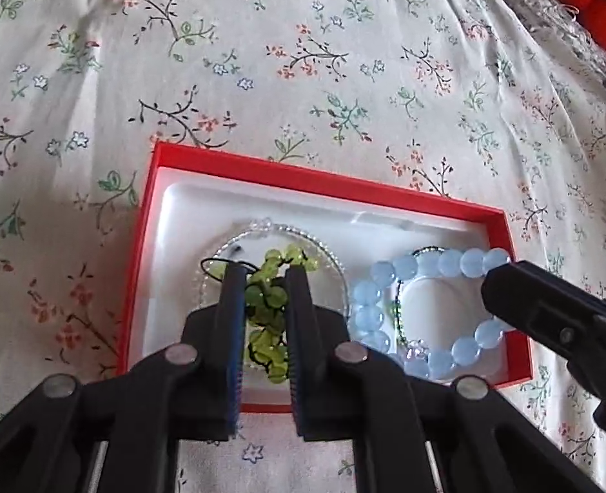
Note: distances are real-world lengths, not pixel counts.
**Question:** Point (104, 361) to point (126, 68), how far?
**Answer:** Approx. 158 mm

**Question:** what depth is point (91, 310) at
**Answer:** Approx. 152 mm

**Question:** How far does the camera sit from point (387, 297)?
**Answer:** Approx. 174 mm

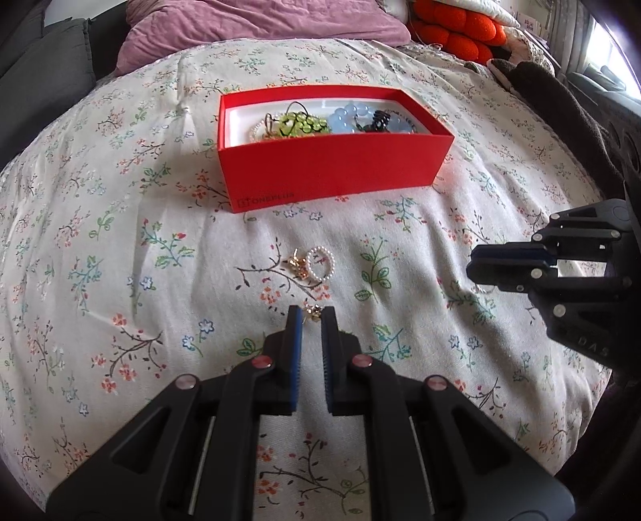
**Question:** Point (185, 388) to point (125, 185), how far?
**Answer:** Approx. 205 mm

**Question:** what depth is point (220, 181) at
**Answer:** Approx. 191 mm

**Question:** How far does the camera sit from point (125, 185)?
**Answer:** Approx. 177 mm

